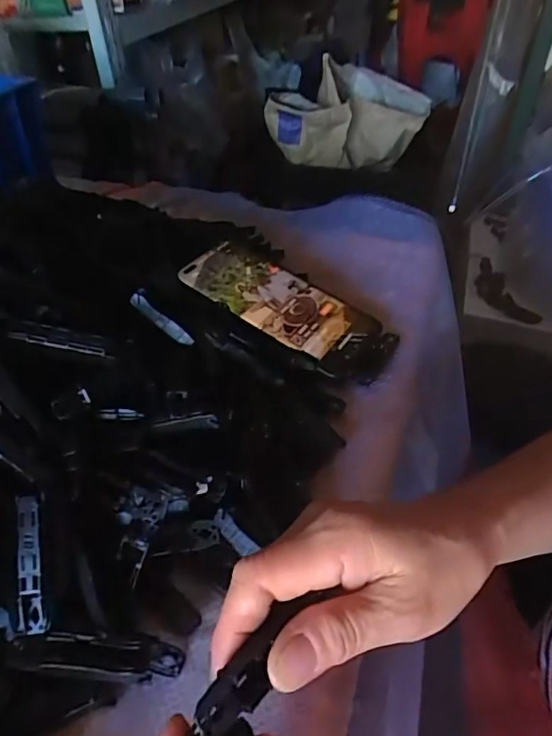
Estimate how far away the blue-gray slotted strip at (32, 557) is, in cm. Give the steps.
Opposite edges: (30, 495), (32, 635)
Actual size ≈ 6.6 cm
Apparent size = √((32 − 30)² + (635 − 495)²) = 140 px
Focal length ≈ 520 px
Depth = focal length × actual size / apparent size = 520 × 6.6 / 140 = 24.5 cm
